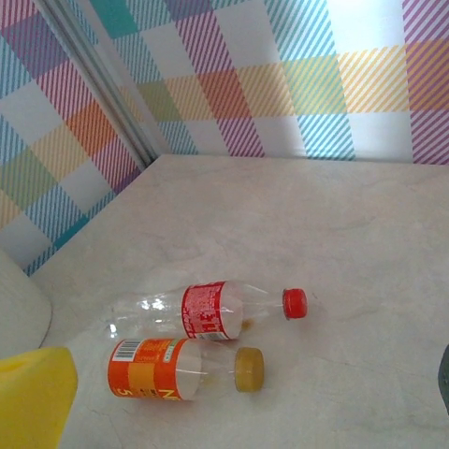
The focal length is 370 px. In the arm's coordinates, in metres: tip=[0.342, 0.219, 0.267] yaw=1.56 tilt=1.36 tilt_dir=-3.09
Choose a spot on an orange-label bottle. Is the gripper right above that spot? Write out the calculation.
Orange-label bottle: pixel (158, 369)
Spot straight below the gripper: below the picture
Error right in the picture ~ -0.160 m
Error up in the picture ~ 0.133 m
Picture right, in the arm's axes = (cos(yaw), sin(yaw)) = (cos(1.56), sin(1.56)) = (0.011, 1.000)
Picture up, in the arm's axes = (-sin(yaw), cos(yaw)) = (-1.000, 0.011)
Move = error right * picture right + error up * picture up = -0.160 * (0.011, 1.000) + 0.133 * (-1.000, 0.011) = (-0.135, -0.159) m
New position = tip + move = (0.342, 0.219) + (-0.135, -0.159) = (0.207, 0.060) m
Length of the move = sqrt((-0.135)**2 + (-0.159)**2) = 0.209 m
Lined up (within 0.02 m)? 0.209 >= 0.02, so no
